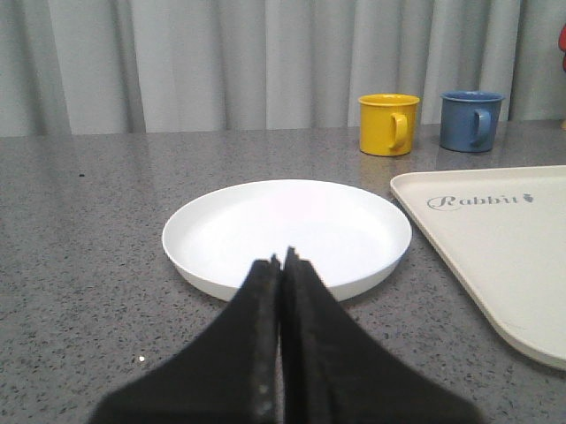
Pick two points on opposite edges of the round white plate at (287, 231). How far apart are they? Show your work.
Physical span ≈ 17.6 cm
Edges: (161, 240), (411, 240)
Span in the image = 411 - 161 = 250 px
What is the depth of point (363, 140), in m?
0.57
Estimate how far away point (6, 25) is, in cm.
65.1
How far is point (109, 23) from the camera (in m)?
0.66
